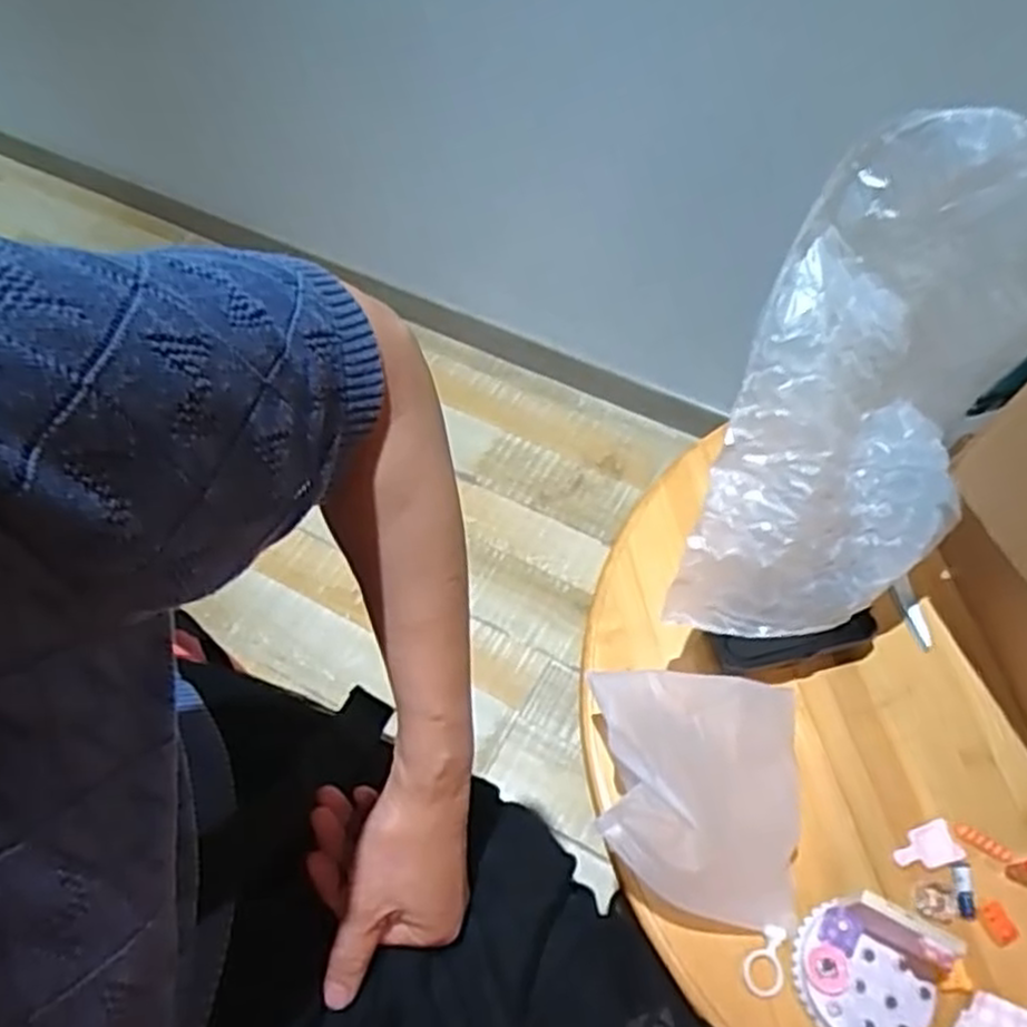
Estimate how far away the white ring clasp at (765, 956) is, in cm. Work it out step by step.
Edge pixels: (768, 924), (764, 999)
Actual span ≈ 4.3 cm
Apparent span = √((768 - 764)² + (999 - 924)²) = 75 px
Focal length ≈ 840 px
Depth = focal length · actual span / apparent span = 840 · 4.3 / 75 = 48.2 cm
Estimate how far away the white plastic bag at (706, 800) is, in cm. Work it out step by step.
Edge pixels: (700, 674), (700, 918)
Actual span ≈ 14.8 cm
Apparent span = 918 - 674 = 244 px
Depth = focal length · actual span / apparent span = 840 · 14.8 / 244 = 51.0 cm
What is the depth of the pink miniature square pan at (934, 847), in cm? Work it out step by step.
Edge pixels: (892, 853), (966, 853)
Actual span ≈ 4.5 cm
Apparent span = 966 - 892 = 74 px
Depth = focal length · actual span / apparent span = 840 · 4.5 / 74 = 51.1 cm
